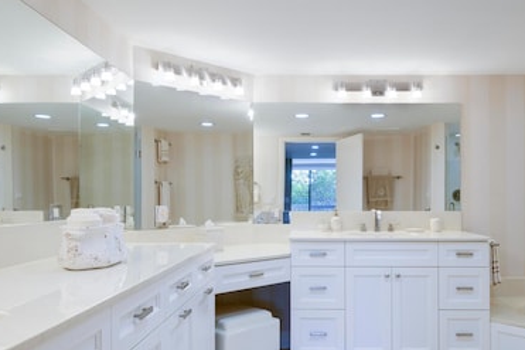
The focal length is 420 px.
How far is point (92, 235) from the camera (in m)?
1.602
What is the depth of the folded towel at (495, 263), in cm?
303.3
